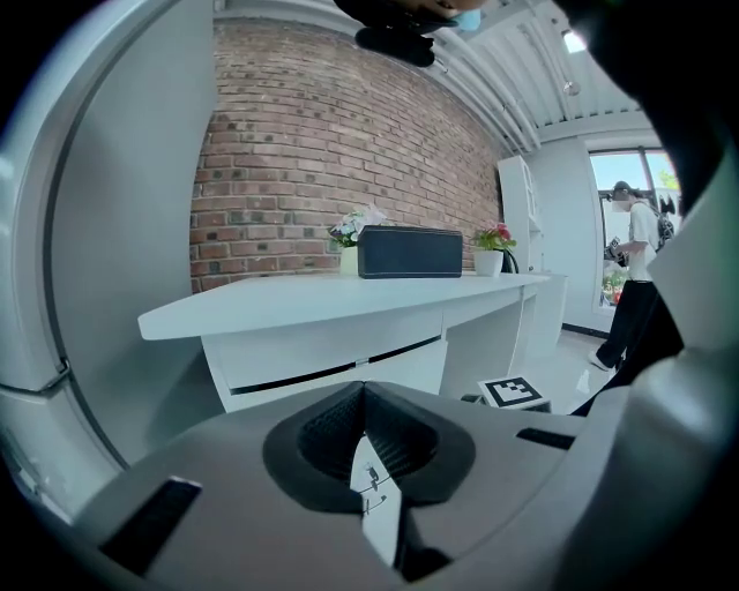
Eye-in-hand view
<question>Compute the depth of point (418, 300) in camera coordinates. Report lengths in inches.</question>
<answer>approximately 6.4 inches</answer>
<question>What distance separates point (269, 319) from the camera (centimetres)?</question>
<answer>approximately 10.2 centimetres</answer>
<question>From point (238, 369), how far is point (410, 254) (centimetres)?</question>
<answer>approximately 32.3 centimetres</answer>
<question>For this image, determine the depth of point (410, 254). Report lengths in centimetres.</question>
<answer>approximately 33.7 centimetres</answer>
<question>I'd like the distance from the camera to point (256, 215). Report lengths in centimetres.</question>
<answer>approximately 58.9 centimetres</answer>
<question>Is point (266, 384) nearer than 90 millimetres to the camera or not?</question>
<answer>no</answer>
